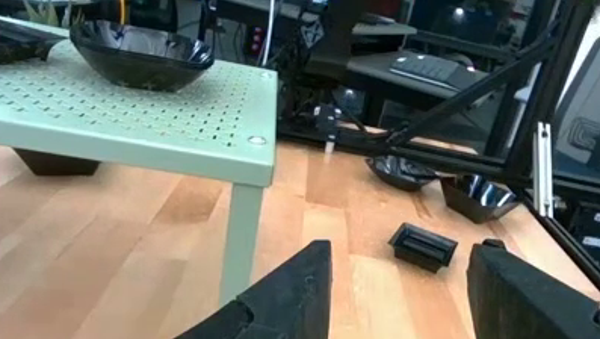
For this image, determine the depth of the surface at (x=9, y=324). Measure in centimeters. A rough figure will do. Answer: ~31cm.
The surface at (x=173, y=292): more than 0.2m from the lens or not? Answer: Yes.
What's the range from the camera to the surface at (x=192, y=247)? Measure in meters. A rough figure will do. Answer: ~0.43m.
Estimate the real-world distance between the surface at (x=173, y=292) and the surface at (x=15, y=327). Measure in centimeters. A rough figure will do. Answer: ~10cm.
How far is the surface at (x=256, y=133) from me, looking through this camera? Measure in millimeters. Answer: ~276mm.
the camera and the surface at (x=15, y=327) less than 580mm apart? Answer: Yes.
